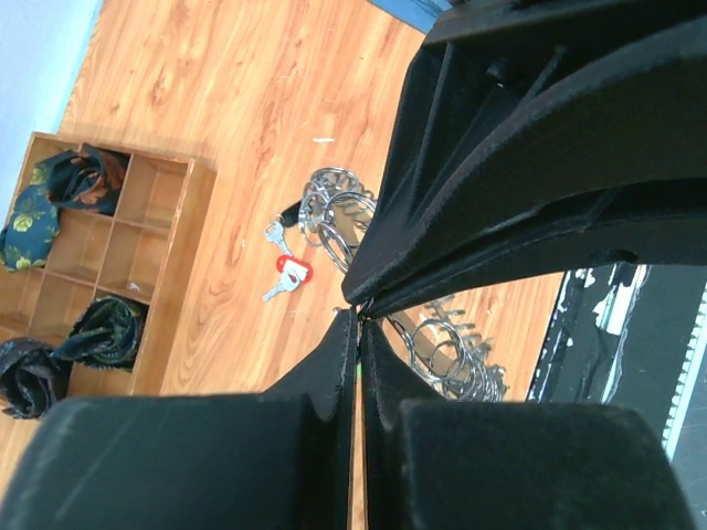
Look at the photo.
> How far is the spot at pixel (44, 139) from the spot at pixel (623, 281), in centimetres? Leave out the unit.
71.8
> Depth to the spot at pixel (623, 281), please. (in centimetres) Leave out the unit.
41.3
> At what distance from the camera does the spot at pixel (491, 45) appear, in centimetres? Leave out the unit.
8.7
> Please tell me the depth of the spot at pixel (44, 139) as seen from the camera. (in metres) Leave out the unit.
0.569
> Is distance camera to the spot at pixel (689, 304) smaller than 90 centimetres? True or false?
True.
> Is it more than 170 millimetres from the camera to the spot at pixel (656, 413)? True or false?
True.
